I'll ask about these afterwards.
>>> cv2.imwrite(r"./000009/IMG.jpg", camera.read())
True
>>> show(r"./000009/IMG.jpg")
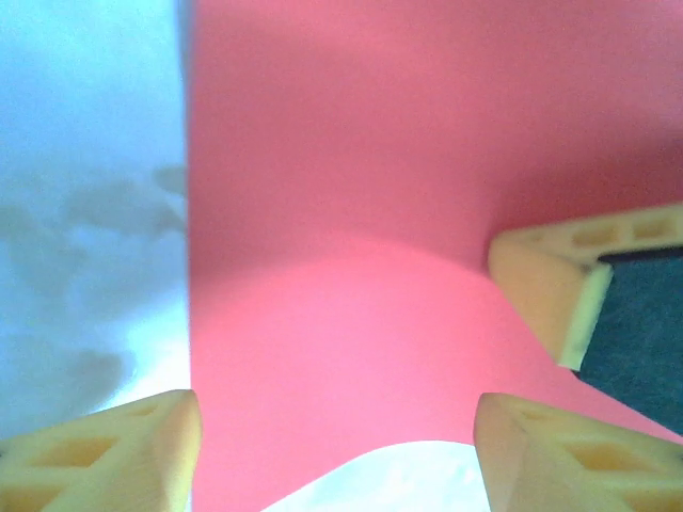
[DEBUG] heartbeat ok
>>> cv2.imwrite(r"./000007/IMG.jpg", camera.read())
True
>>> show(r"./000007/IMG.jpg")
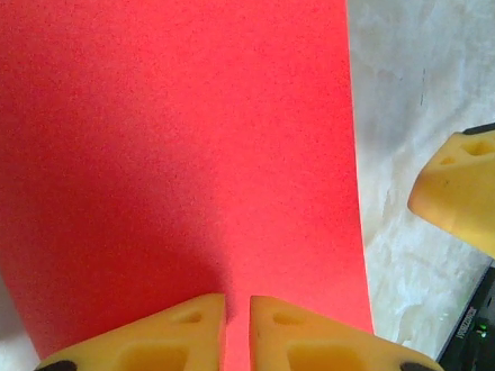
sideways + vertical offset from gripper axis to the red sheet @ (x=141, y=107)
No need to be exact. Slide 2 cm to the left and 5 cm up.
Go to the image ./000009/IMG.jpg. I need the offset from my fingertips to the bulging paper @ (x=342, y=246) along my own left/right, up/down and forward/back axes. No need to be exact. It needs 0 cm to the right, 1 cm up and 6 cm forward.
